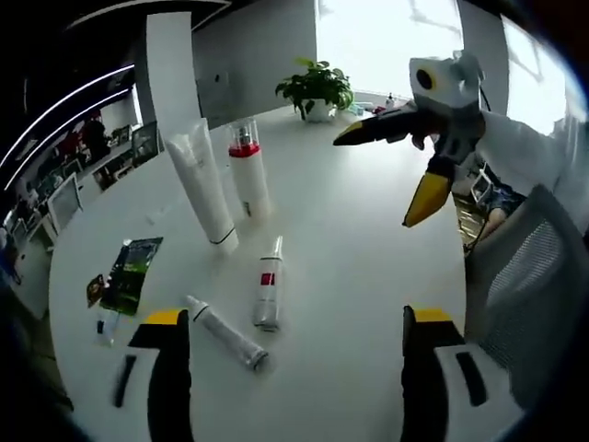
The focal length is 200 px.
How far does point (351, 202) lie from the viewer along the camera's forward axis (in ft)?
1.15

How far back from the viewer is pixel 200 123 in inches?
6.79

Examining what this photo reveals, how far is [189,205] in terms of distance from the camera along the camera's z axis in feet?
1.23

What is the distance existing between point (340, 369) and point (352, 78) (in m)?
2.61

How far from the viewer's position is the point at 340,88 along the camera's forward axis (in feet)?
2.54

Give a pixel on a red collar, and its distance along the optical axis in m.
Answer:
(244, 150), 0.243 m

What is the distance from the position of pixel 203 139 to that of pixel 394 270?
283 mm

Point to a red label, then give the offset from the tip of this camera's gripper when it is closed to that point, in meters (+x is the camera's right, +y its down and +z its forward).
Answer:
(268,280), offset (-0.030, 0.013, 0.078)

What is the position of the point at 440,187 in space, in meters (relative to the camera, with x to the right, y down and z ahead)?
(0.108, -0.026, 0.117)

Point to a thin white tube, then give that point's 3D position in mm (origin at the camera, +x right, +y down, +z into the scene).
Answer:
[226, 331], at (-70, 108, 158)

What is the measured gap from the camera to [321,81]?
740 mm

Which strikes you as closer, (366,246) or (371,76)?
(366,246)

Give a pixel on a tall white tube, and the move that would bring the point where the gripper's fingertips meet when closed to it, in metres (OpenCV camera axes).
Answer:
[204,184], offset (-0.101, -0.091, 0.072)

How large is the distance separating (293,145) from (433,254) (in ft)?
1.75

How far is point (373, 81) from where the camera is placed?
1.74 m

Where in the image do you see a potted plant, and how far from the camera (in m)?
(316, 88), 0.766 m

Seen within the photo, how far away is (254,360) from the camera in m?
0.14

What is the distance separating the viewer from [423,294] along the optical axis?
197 mm

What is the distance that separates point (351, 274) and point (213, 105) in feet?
12.63

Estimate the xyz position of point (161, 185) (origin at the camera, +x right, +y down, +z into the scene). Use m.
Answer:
(-0.409, -0.107, 0.471)

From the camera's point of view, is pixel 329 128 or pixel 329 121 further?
pixel 329 121

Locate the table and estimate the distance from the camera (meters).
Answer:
[349,267], 0.242 meters

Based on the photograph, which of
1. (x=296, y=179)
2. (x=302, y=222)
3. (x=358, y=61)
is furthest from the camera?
(x=358, y=61)
